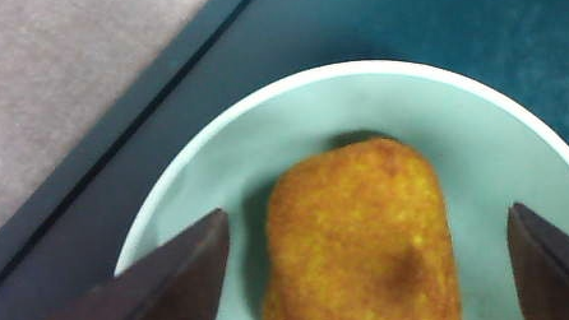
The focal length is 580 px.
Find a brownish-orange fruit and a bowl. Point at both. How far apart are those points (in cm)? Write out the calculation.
Brownish-orange fruit: pixel (362, 298), depth ≈ 14.2 cm
Bowl: pixel (495, 156), depth ≈ 16.1 cm
Gap in the image plane ≈ 4.9 cm
Depth gap = 16.1 - 14.2 = 1.9 cm
Distance = sqrt(gap in the image plane^2 + depth gap^2) = sqrt(4.9^2 + 1.9^2) = 5.3 cm
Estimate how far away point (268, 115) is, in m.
0.15
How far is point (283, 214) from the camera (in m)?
0.15
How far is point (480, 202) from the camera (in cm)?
17.6
